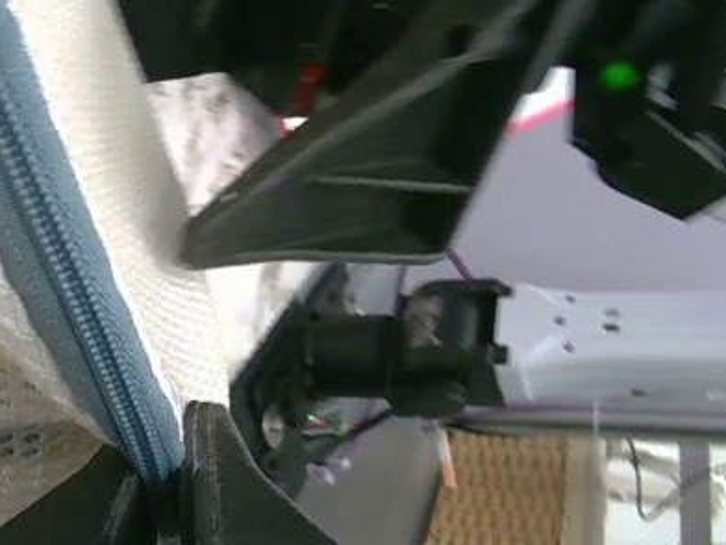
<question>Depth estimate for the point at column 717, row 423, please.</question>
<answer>81.3 cm</answer>
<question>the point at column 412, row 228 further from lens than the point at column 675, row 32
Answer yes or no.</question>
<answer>no</answer>
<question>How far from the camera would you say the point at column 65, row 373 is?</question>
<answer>10.2 cm</answer>
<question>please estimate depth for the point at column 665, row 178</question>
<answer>33.0 cm</answer>
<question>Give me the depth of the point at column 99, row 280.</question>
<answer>9.8 cm</answer>
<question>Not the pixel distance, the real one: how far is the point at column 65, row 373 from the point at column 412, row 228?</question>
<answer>14.4 cm</answer>
